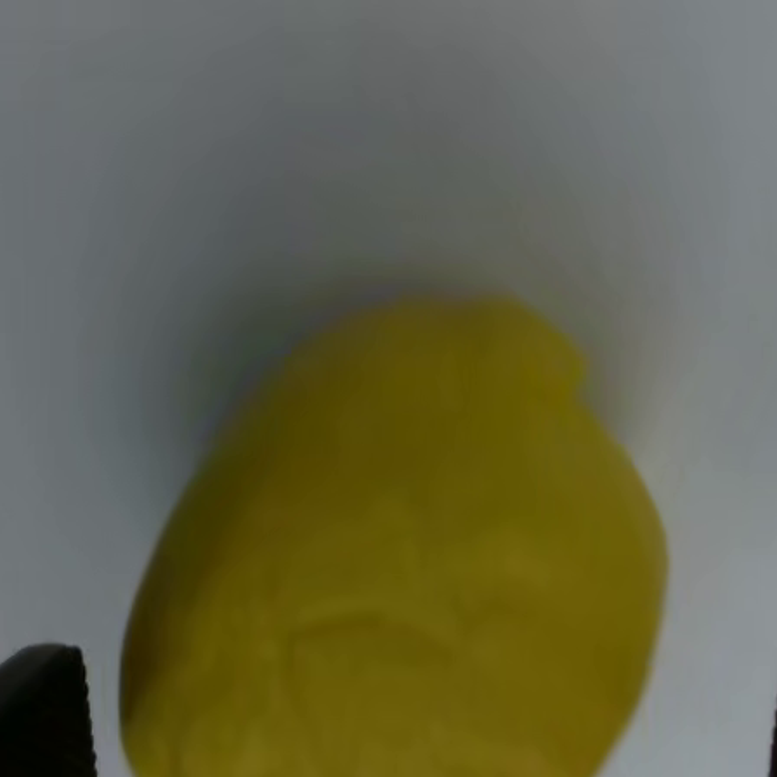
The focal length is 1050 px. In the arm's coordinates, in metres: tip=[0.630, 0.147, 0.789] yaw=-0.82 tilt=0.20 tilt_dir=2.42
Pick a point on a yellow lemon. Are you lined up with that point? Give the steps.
Yellow lemon: pixel (396, 574)
Going straight down, the gripper lands at: (433, 679)
Gap right in the image: about -0.005 m
Gap up in the image: about 0.012 m
Image right, in the arm's axes = (cos(yaw), sin(yaw)) = (cos(-0.82), sin(-0.82)) = (0.682, -0.731)
Image up, in the arm's axes = (-sin(yaw), cos(yaw)) = (0.731, 0.682)
Move = gap right * image right + gap up * image up = -0.005 * (0.682, -0.731) + 0.012 * (0.731, 0.682) = (0.005, 0.012) m
Target = tip + move = (0.630, 0.147) + (0.005, 0.012) = (0.635, 0.159) m
Distance to move = sqrt(0.005^2 + 0.012^2) = 0.013 m
Lined up (within 0.02 m)? 0.013 < 0.02, so yes
